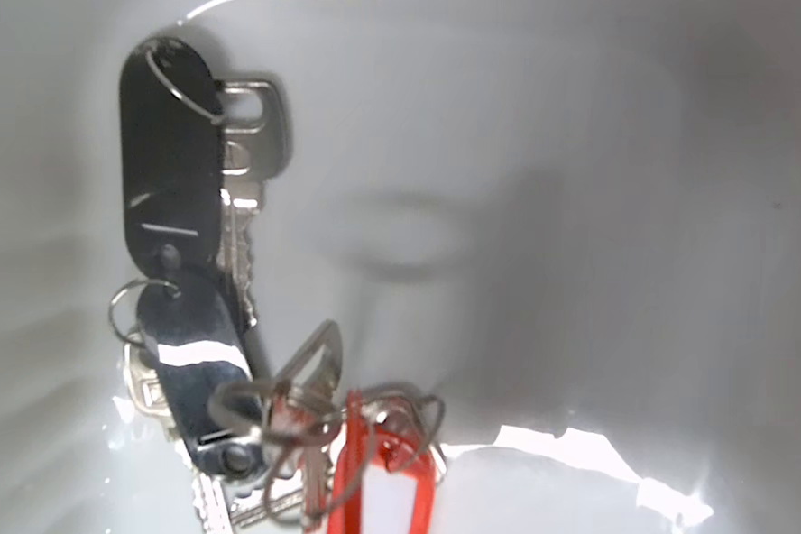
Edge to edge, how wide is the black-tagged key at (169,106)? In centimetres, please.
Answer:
2 cm
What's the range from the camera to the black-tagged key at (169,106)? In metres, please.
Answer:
0.12 m
